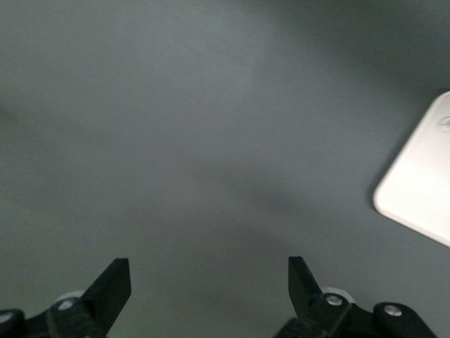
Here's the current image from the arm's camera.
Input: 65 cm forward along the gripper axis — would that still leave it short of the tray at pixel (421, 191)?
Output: No
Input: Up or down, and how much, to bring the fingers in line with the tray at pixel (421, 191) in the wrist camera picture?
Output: Up by 0.6 cm
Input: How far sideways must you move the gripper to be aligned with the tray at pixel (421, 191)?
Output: Right by 32.8 cm
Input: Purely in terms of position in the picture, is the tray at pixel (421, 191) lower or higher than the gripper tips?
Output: Higher
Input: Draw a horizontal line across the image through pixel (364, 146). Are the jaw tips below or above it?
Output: Below
